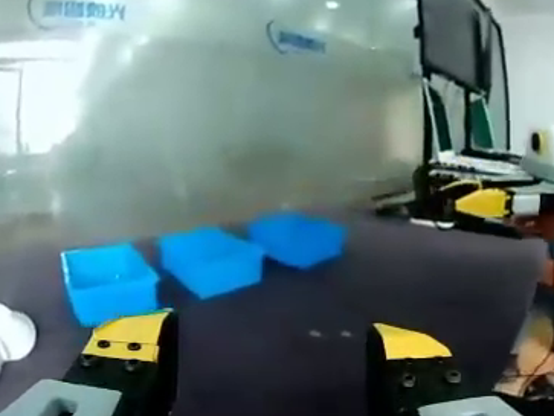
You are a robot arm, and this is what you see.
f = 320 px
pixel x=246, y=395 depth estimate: 25.2 cm
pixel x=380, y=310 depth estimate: 39.4 cm
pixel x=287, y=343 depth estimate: 33.4 cm
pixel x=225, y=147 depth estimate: 81.3 cm
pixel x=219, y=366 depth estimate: 29.1 cm
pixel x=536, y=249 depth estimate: 52.8 cm
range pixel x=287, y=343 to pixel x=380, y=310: 13.7 cm
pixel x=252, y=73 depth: 82.1 cm
